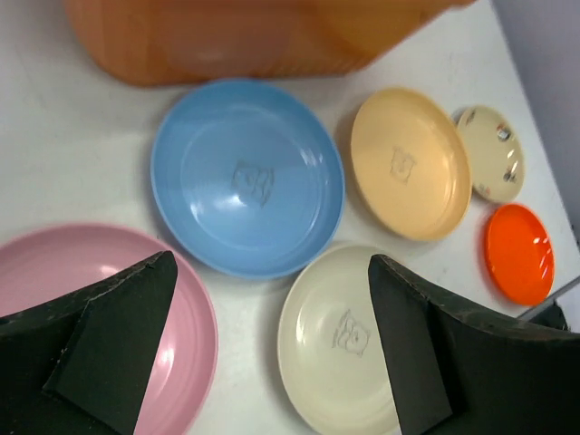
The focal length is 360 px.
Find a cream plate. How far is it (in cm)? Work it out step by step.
Position in the image: (492, 142)
Edge pixels: (481, 106), (506, 201)
Size in the image = sqrt((506 - 481)^2 + (201 - 106)^2) = 98 px
True size ≈ 15.2 cm
Depth = focal length * true size / size in the image = 360 * 15.2 / 98 = 55.8 cm
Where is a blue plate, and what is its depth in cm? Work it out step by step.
Position in the image: (248, 174)
Edge pixels: (174, 106), (320, 252)
Size in the image = sqrt((320 - 174)^2 + (252 - 106)^2) = 206 px
True size ≈ 19.7 cm
Depth = focal length * true size / size in the image = 360 * 19.7 / 206 = 34.4 cm
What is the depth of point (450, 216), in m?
0.466
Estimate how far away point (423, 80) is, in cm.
51.5
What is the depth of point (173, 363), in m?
0.304
